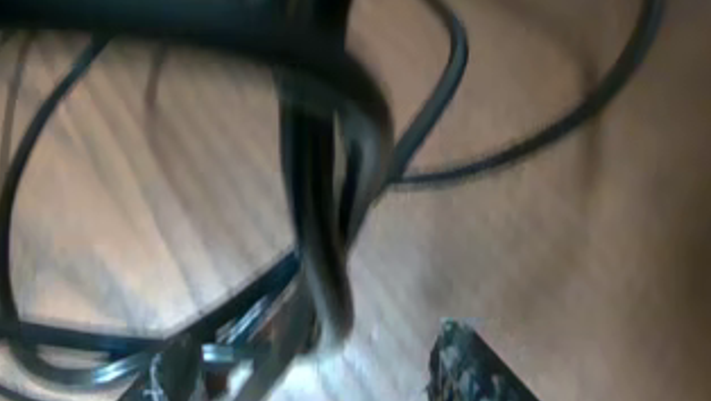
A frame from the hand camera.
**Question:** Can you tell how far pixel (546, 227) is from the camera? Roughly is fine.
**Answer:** 8in

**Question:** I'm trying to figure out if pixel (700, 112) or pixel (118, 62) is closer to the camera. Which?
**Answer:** pixel (700, 112)

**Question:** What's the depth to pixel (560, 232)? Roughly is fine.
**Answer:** 8in

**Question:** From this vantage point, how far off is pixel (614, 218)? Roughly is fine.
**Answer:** 7in

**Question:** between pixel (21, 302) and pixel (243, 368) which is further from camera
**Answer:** pixel (21, 302)

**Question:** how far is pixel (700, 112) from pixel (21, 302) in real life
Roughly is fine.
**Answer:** 8in

